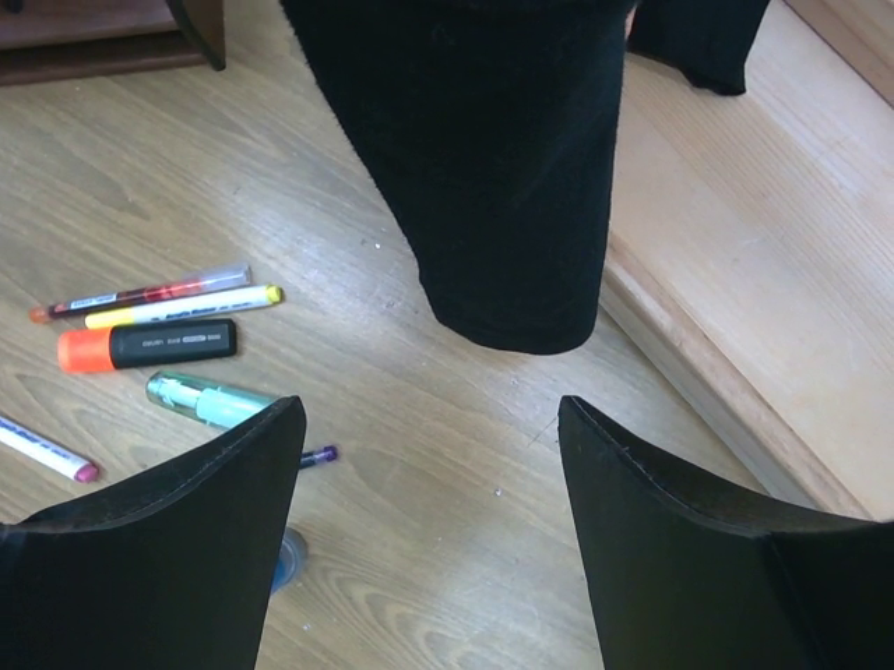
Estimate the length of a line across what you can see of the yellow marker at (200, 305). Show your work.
True span ≈ 12.5 cm
Edge pixels: (87, 325), (283, 292)
Span in the image = √((283 − 87)² + (325 − 292)²) = 199 px
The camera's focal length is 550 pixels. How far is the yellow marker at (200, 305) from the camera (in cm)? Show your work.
Depth = focal length × true span ÷ span in the image = 550 × 12.5 ÷ 199 = 34.5 cm
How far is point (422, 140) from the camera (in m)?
0.095
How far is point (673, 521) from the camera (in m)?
0.074
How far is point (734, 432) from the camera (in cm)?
30.3
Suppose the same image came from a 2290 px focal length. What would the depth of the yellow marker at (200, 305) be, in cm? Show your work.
Depth = focal length × true span ÷ span in the image = 2290 × 12.5 ÷ 199 = 143.8 cm
